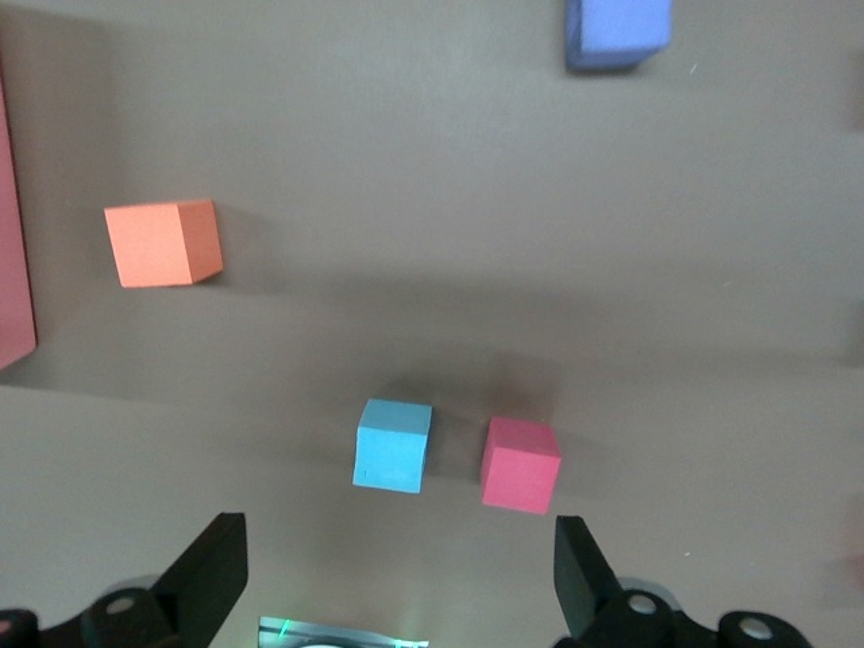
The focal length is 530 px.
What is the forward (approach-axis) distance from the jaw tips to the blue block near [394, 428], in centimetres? 28.9
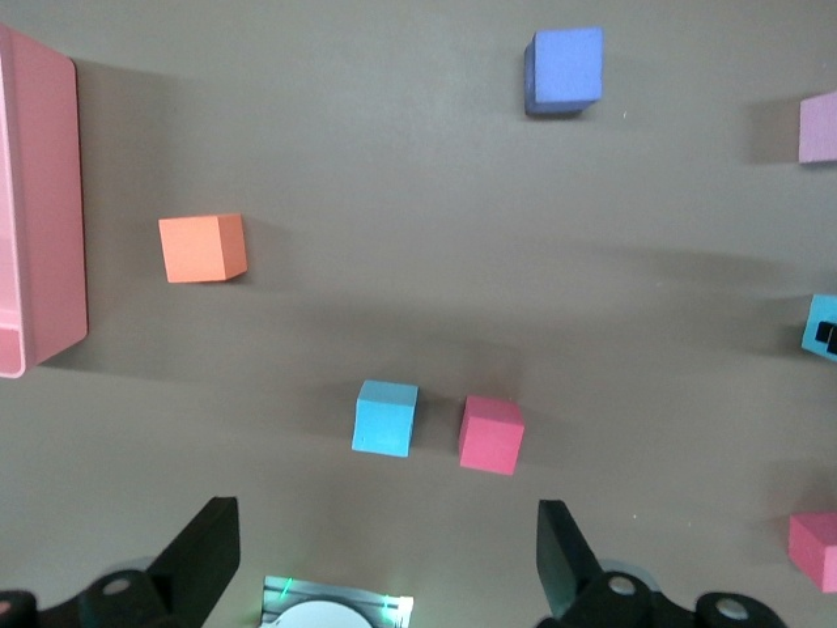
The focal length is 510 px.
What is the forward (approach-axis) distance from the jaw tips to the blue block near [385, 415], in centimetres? 36.0
